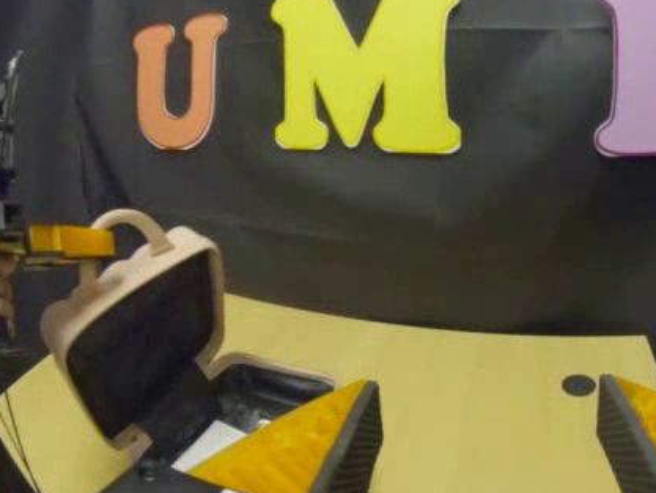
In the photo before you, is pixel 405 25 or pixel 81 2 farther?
pixel 81 2

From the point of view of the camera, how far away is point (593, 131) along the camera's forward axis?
26.27 inches

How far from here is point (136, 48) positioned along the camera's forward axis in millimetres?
1026

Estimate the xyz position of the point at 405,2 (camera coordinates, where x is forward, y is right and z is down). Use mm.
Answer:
(717, 100, -428)

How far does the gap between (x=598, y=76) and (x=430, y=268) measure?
0.46 m

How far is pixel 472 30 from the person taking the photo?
27.16 inches

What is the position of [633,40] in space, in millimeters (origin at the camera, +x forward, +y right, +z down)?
(583, 417, -335)

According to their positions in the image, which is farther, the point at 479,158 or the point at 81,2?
the point at 81,2

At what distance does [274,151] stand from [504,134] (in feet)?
1.37

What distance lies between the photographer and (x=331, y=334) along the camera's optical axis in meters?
0.95

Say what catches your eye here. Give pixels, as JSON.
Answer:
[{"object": "suitcase", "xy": [217, 386]}]

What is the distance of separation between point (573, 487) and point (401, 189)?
0.57m

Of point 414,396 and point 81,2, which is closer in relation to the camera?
point 414,396

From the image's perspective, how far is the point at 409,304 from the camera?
3.063ft

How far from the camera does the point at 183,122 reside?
1021 mm

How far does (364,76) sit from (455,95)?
156mm

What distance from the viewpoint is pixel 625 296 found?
29.61 inches

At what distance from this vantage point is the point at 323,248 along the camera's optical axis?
3.166 feet
